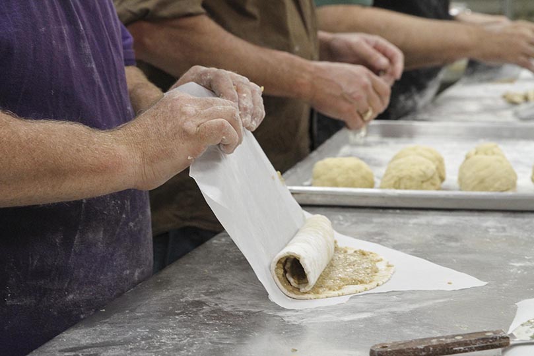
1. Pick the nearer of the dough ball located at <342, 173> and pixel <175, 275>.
pixel <175, 275>
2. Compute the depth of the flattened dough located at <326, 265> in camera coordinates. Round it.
5 ft
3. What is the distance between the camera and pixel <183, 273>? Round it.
5 ft
